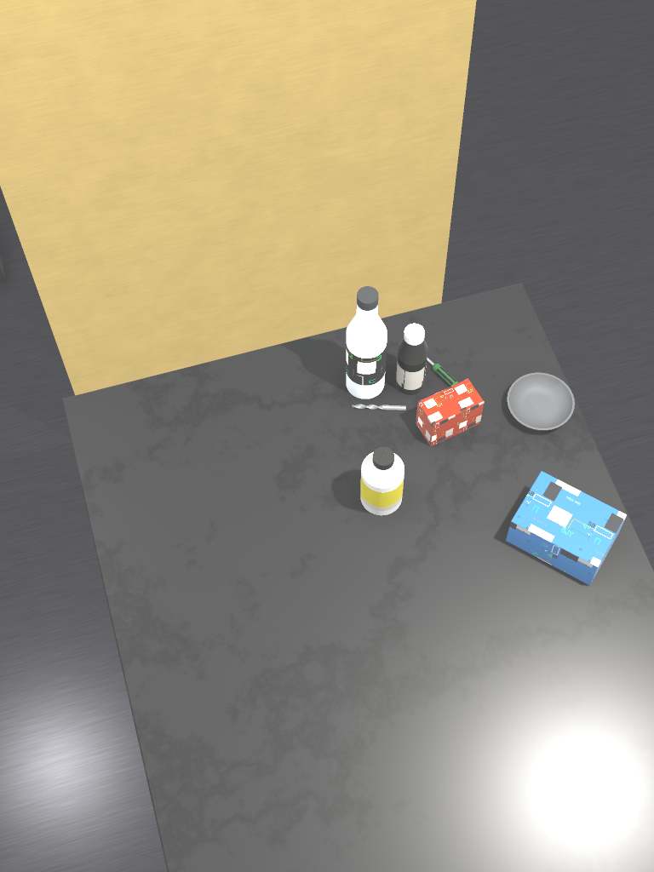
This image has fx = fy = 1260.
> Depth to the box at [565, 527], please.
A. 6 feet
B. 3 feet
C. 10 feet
A.
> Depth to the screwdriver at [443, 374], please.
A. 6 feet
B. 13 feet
A.
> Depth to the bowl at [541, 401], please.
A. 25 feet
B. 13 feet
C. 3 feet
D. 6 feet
D.
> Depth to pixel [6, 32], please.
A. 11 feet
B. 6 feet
B.
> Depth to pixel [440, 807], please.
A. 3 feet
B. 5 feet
B.
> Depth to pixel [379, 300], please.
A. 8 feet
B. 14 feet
A.
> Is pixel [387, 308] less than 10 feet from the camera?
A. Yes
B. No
A.
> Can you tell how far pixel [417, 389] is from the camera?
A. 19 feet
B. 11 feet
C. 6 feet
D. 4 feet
C.
